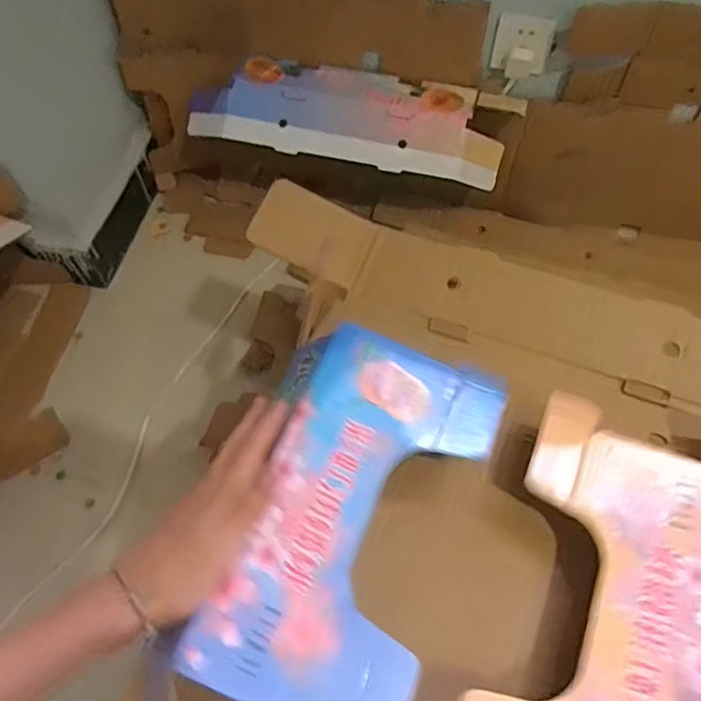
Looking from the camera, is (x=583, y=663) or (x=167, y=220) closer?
(x=583, y=663)

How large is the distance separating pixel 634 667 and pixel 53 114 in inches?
43.99

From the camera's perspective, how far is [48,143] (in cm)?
103.9

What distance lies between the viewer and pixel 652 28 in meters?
0.90

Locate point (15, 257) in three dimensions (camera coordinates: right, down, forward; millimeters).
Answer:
(-553, -153, 1019)

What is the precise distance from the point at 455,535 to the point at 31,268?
89.6cm

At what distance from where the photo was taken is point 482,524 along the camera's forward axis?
1.456ft

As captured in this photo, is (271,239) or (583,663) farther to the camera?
(271,239)

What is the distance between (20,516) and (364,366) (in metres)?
0.67

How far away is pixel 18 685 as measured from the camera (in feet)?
1.03

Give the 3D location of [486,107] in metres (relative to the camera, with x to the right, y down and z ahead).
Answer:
(0.225, -0.401, 1.018)

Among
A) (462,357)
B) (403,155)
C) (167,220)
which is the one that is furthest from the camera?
(167,220)

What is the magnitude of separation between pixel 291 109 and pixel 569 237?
21.65 inches

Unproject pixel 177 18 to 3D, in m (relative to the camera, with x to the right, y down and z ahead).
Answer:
(-0.290, -0.555, 1.031)

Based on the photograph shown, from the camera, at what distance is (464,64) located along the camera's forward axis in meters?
0.99

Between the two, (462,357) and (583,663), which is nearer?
(583,663)

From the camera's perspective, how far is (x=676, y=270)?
1.05 metres

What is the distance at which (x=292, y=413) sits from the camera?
1.373 feet

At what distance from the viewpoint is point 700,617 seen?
0.37m

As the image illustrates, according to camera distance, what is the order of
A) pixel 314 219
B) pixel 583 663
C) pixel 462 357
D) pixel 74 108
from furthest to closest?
1. pixel 74 108
2. pixel 314 219
3. pixel 462 357
4. pixel 583 663

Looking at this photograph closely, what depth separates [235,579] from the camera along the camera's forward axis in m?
0.36

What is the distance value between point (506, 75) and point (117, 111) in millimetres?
676

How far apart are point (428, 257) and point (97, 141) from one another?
77.9 cm
